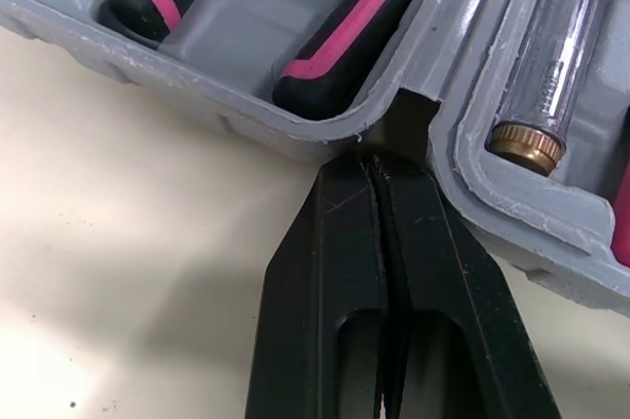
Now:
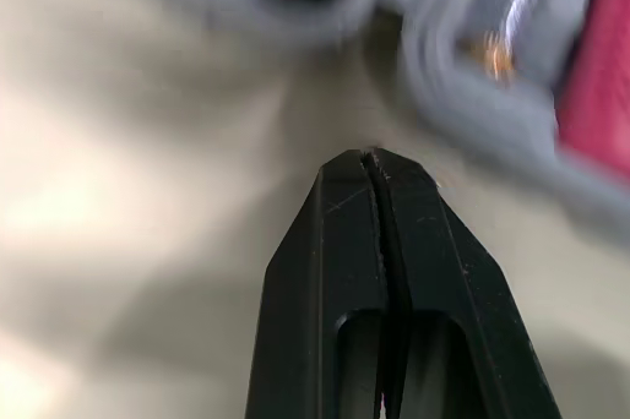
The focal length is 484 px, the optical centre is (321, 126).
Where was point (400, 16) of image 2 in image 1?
[427, 109]
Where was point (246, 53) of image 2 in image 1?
[267, 152]
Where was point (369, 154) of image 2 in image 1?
on the gripper
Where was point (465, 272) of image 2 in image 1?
on the gripper
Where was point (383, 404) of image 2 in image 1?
on the gripper
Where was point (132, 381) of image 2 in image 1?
out of view
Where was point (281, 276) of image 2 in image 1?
on the gripper
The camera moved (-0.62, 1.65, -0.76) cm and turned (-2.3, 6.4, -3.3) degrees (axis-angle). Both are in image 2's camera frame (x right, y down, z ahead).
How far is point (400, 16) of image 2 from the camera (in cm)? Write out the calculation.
Same point in image 1: (427, 109)
Lens distortion: small
With the camera's turn undone = (427, 109) rotated by (2.3, -6.4, 3.3) degrees = (373, 94)
Disparity in y = 94 - 16 = 78 px
Pixels from centre = 94 - 126 = -32 px
Depth = (focal length * move down - pixels from centre * move ahead) / disparity = (484 * 1.65 - (-32) * (-0.76)) / 78 = (798.6 - 24.32) / 78 = 774.28 / 78 = 9.9 cm
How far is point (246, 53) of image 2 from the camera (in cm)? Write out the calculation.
Same point in image 1: (267, 152)
Lens distortion: small
With the camera's turn undone = (267, 152) rotated by (2.3, -6.4, 3.3) degrees = (211, 128)
Disparity in y = 128 - 53 = 75 px
Pixels from centre = 128 - 126 = 2 px
Depth = (focal length * move down - pixels from centre * move ahead) / disparity = (484 * 1.65 - 2 * (-0.76)) / 75 = (798.6 - (-1.52)) / 75 = 800.12 / 75 = 10.7 cm
